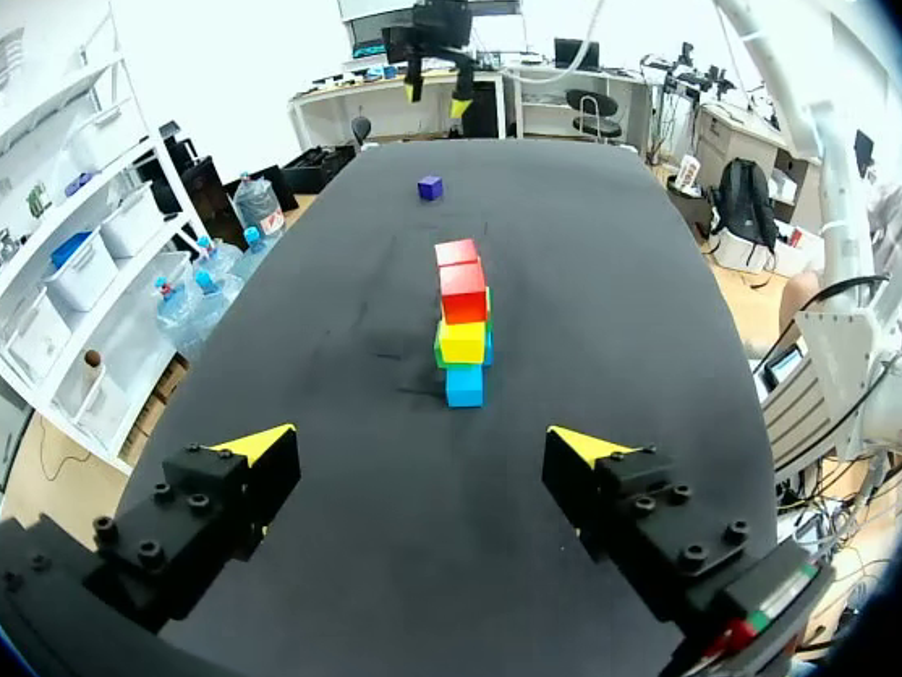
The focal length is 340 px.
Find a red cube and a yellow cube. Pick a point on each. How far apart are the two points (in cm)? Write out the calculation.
Red cube: pixel (462, 284), depth ≈ 23.1 cm
Yellow cube: pixel (462, 340), depth ≈ 24.0 cm
Gap across the image ≈ 4.0 cm
Depth gap = 24.0 - 23.1 = 0.9 cm
Straight-line distance = √(gap across the image² + depth gap²) = √(4.0² + 0.9²) = 4.1 cm
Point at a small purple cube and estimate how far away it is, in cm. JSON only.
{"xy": [429, 187], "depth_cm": 54.2}
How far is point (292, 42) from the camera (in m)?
2.246
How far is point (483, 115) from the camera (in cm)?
219.3
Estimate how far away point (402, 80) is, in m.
2.175
